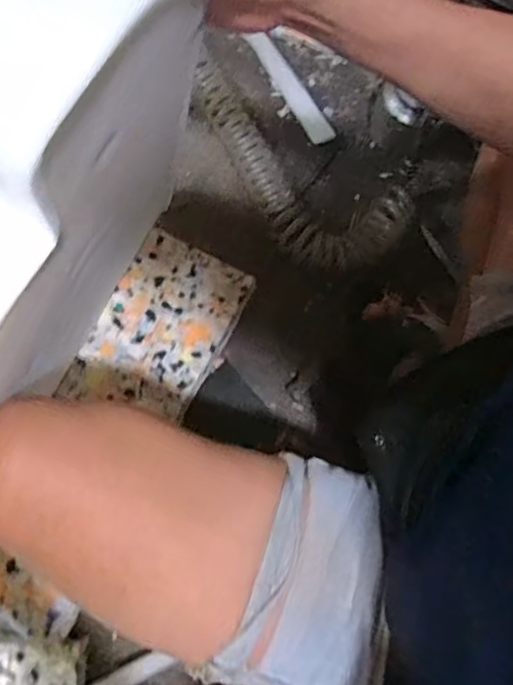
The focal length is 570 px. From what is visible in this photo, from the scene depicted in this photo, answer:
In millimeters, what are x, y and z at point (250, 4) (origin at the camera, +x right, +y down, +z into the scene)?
(-4, -205, 311)

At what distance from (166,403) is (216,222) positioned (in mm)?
258

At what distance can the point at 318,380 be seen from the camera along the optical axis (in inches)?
30.80

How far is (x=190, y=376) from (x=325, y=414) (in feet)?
0.58

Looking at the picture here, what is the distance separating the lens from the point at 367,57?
35.0 centimetres

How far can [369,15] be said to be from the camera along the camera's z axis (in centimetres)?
32.0

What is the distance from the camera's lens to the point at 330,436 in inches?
30.19

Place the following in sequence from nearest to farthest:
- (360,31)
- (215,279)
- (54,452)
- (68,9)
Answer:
(68,9) → (360,31) → (54,452) → (215,279)

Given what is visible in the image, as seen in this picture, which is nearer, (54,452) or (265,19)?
(265,19)

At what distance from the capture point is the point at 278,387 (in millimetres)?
781

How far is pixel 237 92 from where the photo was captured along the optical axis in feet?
2.71

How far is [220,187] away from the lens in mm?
842

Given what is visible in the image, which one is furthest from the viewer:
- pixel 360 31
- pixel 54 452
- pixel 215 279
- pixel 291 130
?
pixel 291 130

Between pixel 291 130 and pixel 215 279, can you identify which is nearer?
pixel 215 279

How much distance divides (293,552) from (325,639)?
60mm

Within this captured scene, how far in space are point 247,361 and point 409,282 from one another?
0.807ft

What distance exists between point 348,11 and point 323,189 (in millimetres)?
532

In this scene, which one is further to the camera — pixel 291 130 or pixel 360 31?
pixel 291 130

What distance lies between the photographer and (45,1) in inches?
11.25

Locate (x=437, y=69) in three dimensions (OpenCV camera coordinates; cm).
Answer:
(11.5, -17.4, 34.1)

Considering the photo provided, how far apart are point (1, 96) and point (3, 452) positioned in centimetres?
23.8

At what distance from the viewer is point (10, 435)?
40.9cm

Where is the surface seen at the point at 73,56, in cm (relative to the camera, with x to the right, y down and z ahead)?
(-10.8, -16.8, 30.2)
